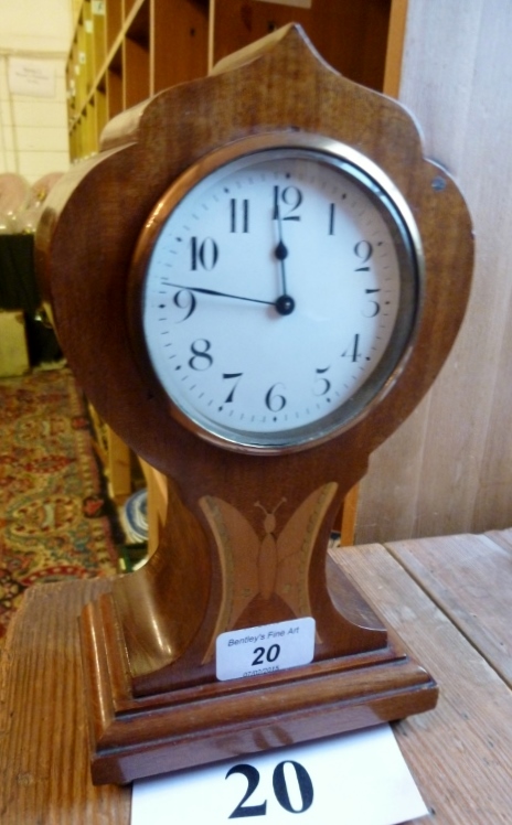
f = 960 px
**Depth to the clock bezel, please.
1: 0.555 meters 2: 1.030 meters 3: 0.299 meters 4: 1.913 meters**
3

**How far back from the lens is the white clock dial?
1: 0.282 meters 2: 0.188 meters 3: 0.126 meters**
1

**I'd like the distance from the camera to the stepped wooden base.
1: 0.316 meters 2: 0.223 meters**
1

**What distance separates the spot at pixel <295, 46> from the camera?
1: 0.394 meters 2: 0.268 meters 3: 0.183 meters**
2

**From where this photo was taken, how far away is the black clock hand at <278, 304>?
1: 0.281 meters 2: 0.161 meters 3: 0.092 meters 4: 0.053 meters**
1

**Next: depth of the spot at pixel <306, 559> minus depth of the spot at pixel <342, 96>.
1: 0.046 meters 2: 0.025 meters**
1

